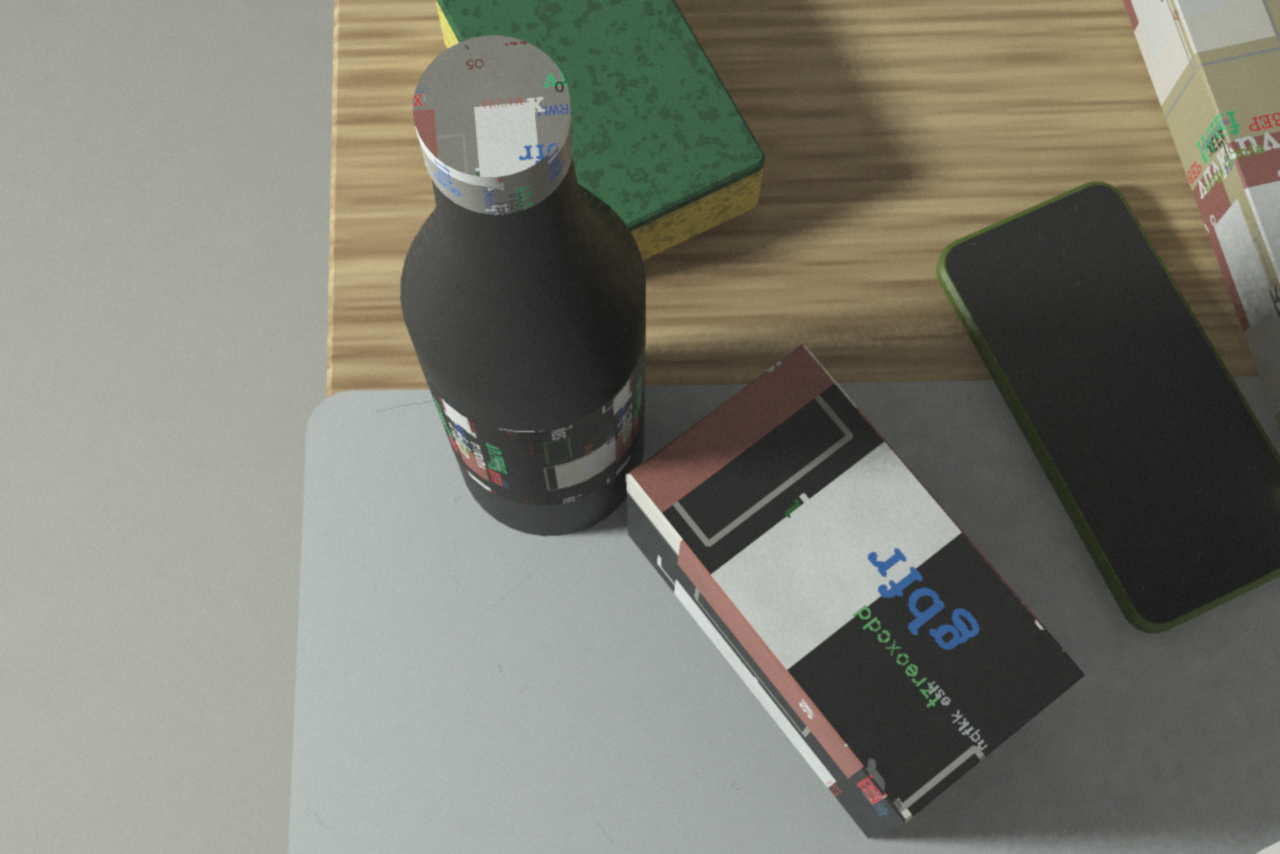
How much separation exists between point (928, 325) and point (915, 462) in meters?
0.048

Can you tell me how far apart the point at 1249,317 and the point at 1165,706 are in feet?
0.427

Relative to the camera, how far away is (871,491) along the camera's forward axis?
1.507ft

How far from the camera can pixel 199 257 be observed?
1498mm

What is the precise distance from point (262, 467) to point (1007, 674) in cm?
108.3

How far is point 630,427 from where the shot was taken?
469 mm

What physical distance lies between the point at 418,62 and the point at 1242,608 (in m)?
0.328

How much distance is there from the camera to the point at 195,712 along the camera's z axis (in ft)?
4.529

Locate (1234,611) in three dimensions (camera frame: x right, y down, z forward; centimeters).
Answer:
(18.6, 5.8, 52.4)

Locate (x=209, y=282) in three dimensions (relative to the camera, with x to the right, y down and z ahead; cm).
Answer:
(-38.4, -12.9, 149.1)

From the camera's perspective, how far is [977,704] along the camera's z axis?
443mm

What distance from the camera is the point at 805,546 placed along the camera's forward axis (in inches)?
17.91

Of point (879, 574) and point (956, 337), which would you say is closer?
point (879, 574)

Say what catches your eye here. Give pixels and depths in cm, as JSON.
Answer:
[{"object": "box", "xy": [842, 593], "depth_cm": 45.1}, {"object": "phone", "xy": [1122, 403], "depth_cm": 53.6}]

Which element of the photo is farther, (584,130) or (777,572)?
(584,130)

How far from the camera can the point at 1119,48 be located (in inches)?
22.93

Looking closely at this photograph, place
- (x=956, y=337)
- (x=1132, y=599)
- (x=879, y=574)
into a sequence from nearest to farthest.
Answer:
(x=879, y=574) < (x=1132, y=599) < (x=956, y=337)

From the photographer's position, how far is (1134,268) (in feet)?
1.802
